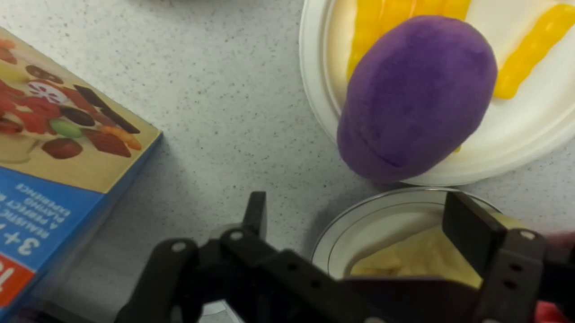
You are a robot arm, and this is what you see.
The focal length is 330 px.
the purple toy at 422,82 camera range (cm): 12.6
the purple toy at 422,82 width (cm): 5.4
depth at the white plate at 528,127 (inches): 7.8
